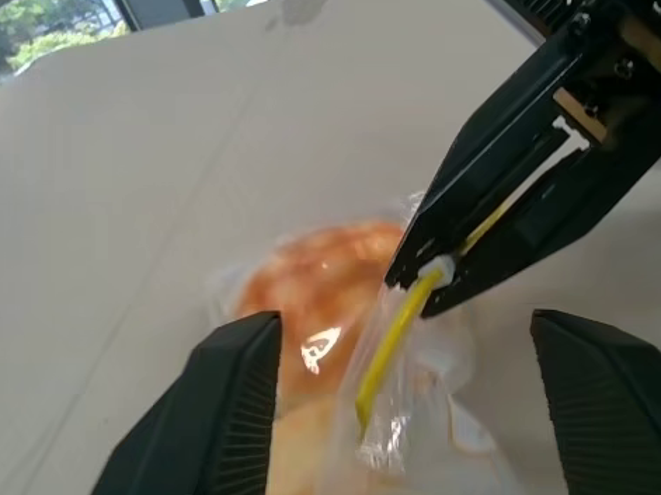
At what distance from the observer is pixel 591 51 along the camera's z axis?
0.418ft

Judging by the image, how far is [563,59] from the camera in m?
0.129

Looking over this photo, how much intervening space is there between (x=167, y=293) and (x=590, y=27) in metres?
0.212

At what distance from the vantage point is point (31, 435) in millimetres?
230

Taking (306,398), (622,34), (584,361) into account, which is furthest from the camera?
(306,398)

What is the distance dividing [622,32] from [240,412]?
0.384 feet

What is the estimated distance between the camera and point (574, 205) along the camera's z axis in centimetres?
12.8

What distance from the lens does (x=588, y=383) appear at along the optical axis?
0.079 m

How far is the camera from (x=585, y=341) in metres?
0.080

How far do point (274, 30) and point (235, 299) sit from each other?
1.201 ft

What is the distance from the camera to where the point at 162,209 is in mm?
336

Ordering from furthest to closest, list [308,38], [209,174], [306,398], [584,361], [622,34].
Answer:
[308,38] > [209,174] > [306,398] > [622,34] > [584,361]

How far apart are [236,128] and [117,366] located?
20.0 centimetres

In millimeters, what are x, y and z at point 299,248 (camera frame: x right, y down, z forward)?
(-11, 1, 218)

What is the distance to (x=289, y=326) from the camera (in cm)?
19.3

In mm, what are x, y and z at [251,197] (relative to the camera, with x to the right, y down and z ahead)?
(-43, -28, 314)

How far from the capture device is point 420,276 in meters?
0.133

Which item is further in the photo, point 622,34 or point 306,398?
point 306,398

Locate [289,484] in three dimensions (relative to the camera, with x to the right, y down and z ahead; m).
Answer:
(-0.011, 0.063, 0.142)

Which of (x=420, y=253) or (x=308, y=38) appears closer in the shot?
(x=420, y=253)

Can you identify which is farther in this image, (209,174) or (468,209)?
(209,174)

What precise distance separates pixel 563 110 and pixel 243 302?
5.32 inches

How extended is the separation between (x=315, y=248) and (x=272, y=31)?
37.2 cm
